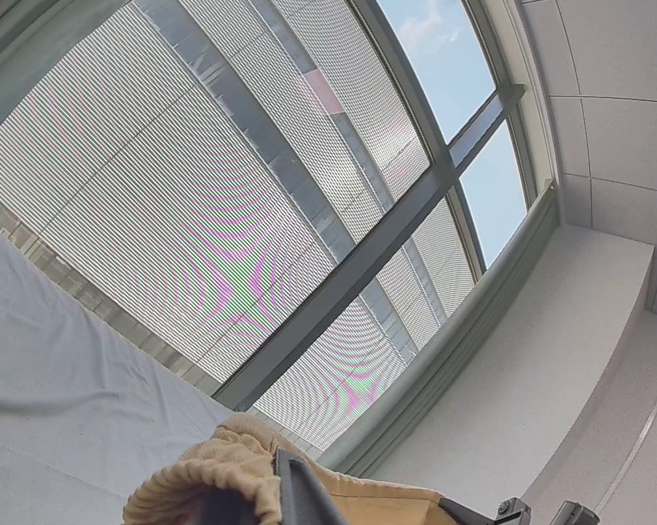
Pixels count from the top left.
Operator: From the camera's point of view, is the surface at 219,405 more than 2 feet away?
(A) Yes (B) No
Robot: A
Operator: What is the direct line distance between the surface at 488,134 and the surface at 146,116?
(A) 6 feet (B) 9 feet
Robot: A
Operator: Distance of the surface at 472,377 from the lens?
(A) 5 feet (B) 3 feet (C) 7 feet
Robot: C
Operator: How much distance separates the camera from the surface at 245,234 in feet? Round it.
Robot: 4 feet
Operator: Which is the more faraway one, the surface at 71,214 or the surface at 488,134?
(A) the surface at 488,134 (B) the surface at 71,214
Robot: A
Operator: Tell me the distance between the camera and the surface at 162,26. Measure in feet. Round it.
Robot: 3 feet
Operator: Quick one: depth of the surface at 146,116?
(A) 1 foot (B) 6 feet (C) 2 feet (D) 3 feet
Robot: D
